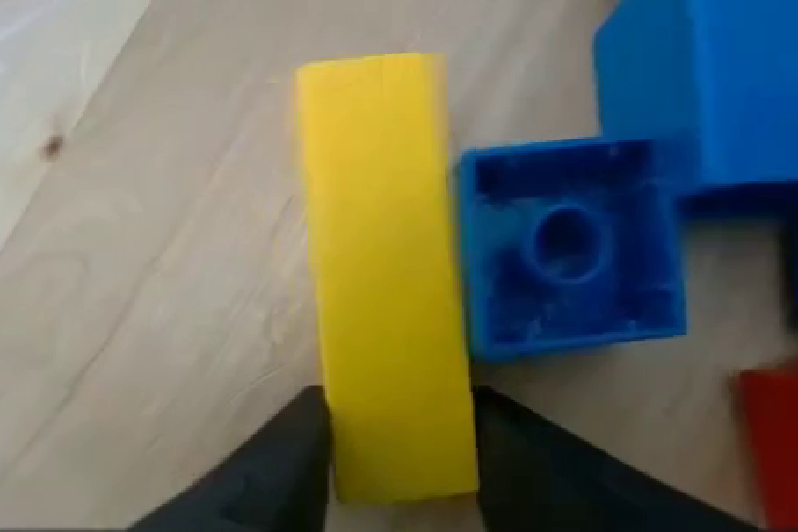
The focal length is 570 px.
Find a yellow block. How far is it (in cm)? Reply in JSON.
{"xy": [368, 97], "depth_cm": 9.1}
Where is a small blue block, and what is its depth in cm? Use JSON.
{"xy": [572, 264], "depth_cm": 9.0}
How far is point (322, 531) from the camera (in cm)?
9.7
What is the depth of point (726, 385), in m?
0.100
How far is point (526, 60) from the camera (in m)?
0.098
